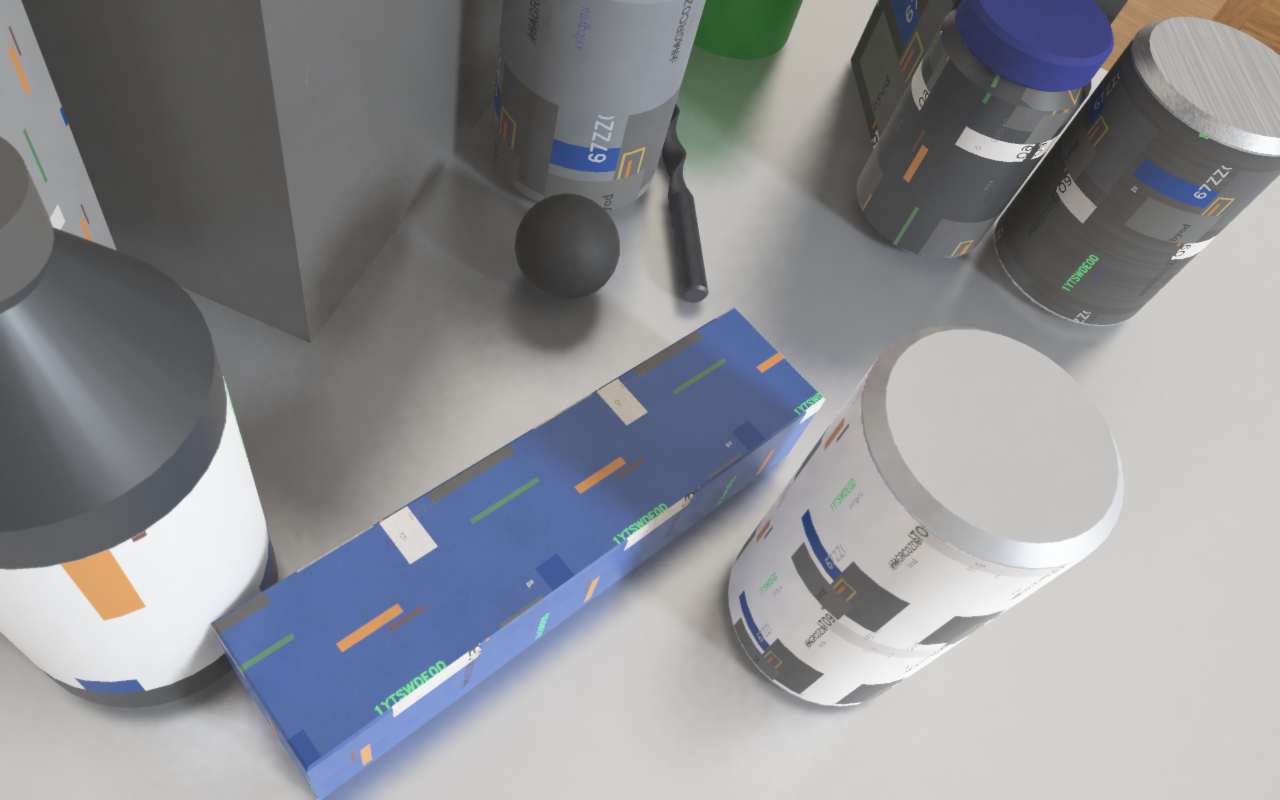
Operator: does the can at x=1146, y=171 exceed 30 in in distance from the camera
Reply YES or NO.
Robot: NO.
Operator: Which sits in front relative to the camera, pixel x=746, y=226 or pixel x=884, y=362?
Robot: Pixel x=884, y=362.
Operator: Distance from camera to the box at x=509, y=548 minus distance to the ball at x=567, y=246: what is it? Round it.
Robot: Approximately -3 in.
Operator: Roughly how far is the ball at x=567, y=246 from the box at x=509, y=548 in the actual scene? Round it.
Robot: Approximately 5 in.
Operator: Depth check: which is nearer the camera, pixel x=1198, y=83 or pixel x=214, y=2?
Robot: Pixel x=214, y=2.
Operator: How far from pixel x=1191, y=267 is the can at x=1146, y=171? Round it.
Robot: Approximately 5 in.
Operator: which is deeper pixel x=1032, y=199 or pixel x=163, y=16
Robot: Pixel x=1032, y=199.
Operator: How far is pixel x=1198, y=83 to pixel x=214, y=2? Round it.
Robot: Approximately 13 in.
